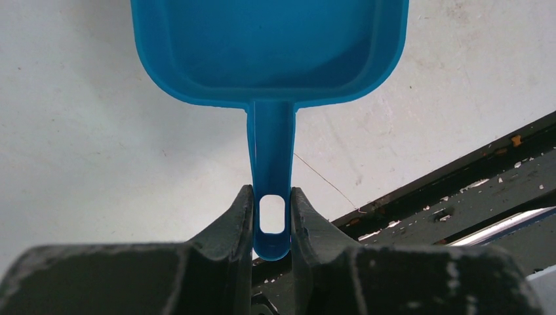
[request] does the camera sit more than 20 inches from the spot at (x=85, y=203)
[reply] no
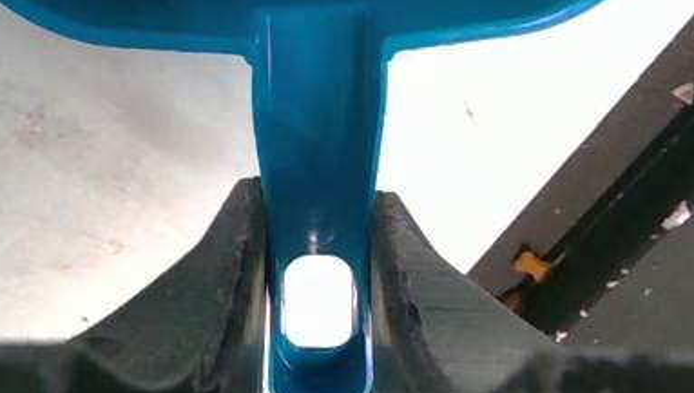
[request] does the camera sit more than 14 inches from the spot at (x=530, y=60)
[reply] no
